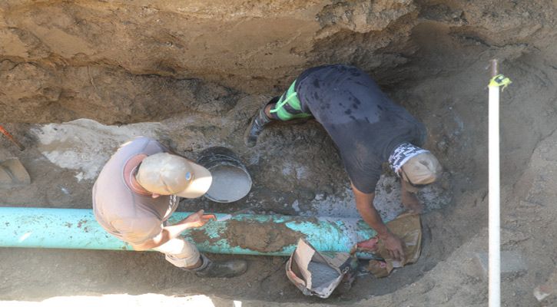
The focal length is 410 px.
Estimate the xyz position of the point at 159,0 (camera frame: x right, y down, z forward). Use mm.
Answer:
(-777, -1000, 2689)

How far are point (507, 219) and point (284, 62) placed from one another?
77.8 inches

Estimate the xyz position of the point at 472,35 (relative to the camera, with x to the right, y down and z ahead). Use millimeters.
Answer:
(1496, -911, 3184)

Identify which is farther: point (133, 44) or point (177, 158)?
point (133, 44)

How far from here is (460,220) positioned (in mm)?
3111

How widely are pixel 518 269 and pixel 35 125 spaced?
399cm

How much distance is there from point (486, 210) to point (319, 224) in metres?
1.24

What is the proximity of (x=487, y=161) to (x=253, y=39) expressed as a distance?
208 centimetres

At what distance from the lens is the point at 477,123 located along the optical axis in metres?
3.38

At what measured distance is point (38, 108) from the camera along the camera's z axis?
3.58 meters

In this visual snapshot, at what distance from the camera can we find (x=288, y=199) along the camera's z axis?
3.65 m

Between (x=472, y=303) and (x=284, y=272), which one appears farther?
(x=284, y=272)

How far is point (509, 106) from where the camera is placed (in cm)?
324

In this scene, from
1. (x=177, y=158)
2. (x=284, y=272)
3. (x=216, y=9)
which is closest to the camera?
(x=177, y=158)

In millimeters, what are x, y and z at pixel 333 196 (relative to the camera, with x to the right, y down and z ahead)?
(491, 385, 3654)

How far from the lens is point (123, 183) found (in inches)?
94.9

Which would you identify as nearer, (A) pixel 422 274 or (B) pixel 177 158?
(B) pixel 177 158

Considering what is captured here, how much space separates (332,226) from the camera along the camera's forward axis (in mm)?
3227

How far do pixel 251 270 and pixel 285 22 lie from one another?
1.94 m

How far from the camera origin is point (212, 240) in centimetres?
320

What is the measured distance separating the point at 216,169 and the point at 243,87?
2.57 feet

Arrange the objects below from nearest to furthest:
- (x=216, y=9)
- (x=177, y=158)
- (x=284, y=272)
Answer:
(x=177, y=158), (x=216, y=9), (x=284, y=272)

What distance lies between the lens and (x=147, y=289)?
125 inches
